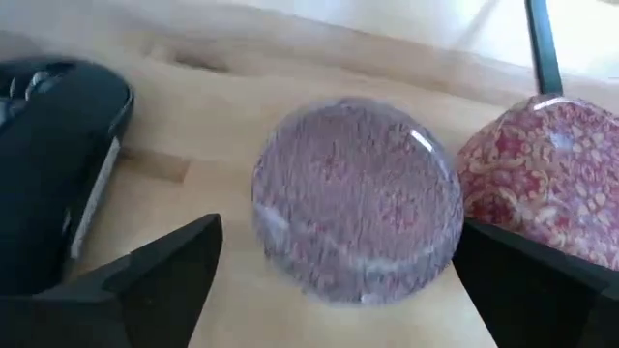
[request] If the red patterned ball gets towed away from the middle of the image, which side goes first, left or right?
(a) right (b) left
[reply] a
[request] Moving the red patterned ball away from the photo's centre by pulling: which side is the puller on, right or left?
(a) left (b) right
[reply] b
